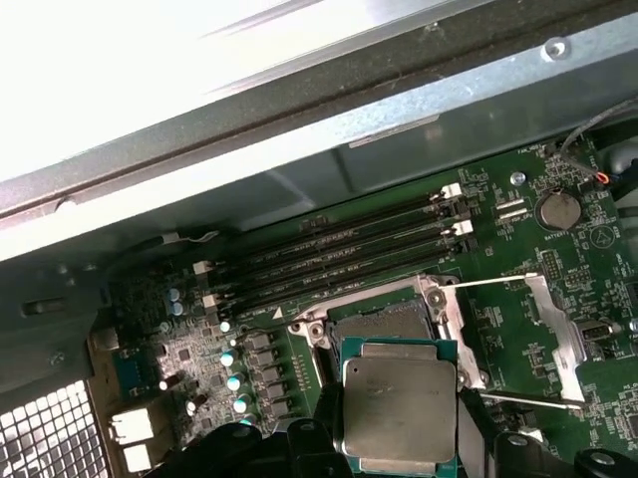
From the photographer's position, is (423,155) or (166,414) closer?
(423,155)

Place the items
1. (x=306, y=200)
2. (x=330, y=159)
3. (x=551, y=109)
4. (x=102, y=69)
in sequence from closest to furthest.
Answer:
(x=330, y=159)
(x=551, y=109)
(x=306, y=200)
(x=102, y=69)

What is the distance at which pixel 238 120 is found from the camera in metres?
0.087

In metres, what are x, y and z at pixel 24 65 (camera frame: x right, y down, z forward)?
(-0.220, -0.136, 0.294)

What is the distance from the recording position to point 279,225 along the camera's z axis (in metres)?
0.240

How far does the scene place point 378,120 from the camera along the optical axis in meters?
0.084

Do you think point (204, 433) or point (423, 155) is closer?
point (423, 155)

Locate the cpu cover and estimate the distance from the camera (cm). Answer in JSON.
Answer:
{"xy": [565, 336], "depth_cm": 16.3}

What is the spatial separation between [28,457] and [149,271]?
0.112 m

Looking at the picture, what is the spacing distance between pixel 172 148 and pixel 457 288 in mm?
181

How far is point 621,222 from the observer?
22.4 cm

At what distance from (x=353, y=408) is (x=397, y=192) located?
0.412 feet

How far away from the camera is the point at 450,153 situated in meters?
0.193

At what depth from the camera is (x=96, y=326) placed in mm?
230

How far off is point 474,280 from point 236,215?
5.39 inches

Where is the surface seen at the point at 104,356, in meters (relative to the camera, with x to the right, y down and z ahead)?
(-0.127, 0.066, 0.234)

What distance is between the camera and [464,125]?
0.484 ft

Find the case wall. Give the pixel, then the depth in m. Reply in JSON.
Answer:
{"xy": [399, 111], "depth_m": 0.083}

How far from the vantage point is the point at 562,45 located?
0.078 meters
